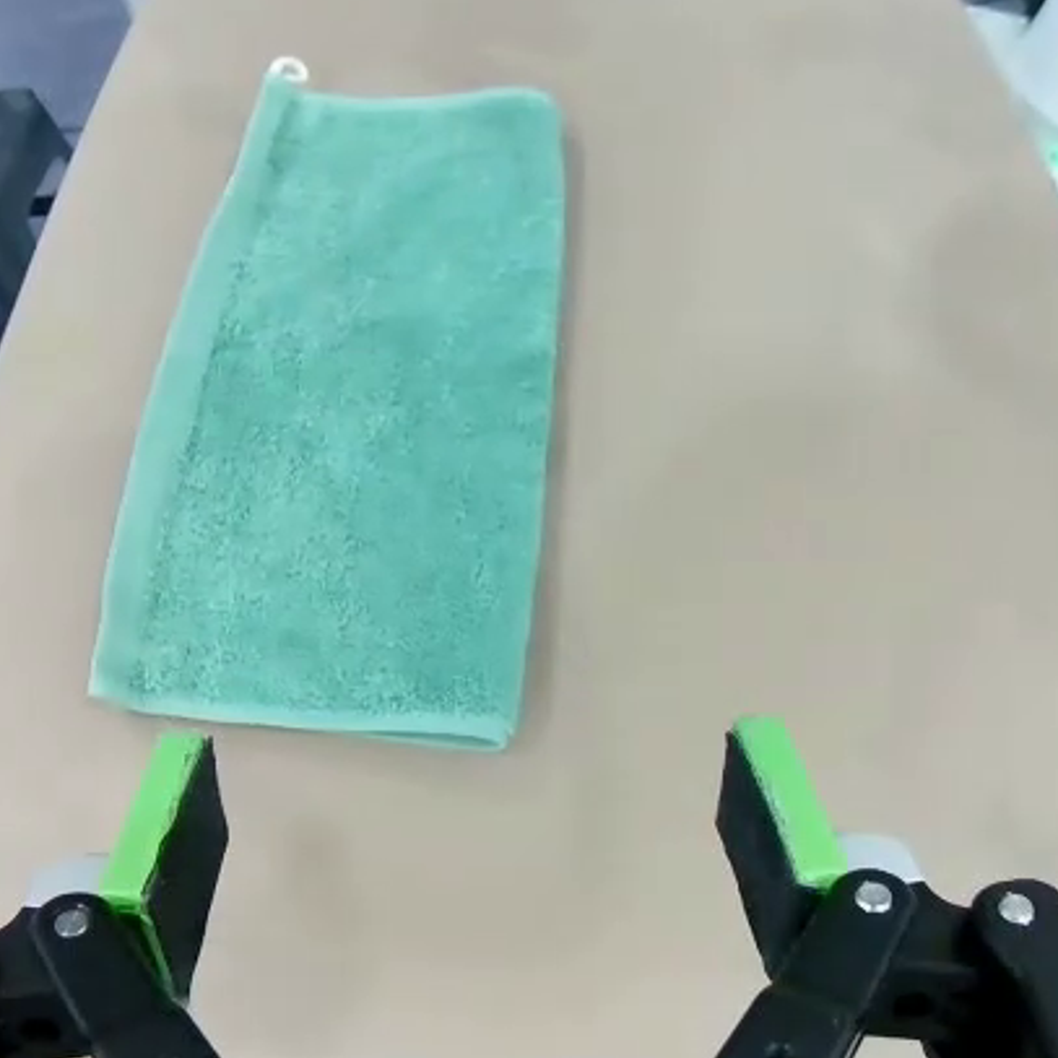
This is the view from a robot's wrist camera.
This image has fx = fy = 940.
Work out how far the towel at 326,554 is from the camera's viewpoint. It's about 38.3 cm away.
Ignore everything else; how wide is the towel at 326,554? 18.4 cm wide.
